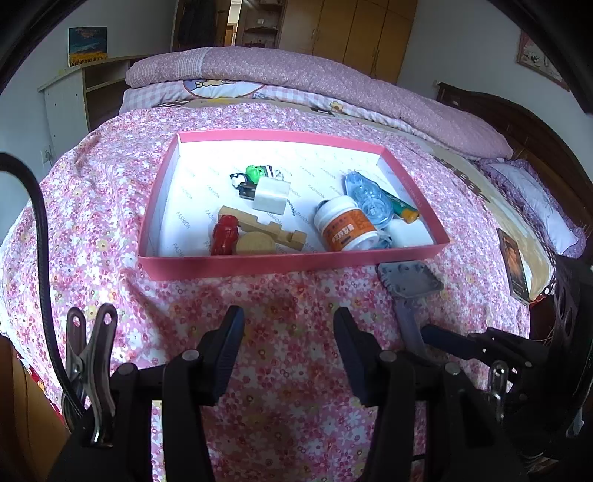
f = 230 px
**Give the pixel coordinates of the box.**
x=293, y=265

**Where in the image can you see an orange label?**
x=347, y=224

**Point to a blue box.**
Can't see any blue box

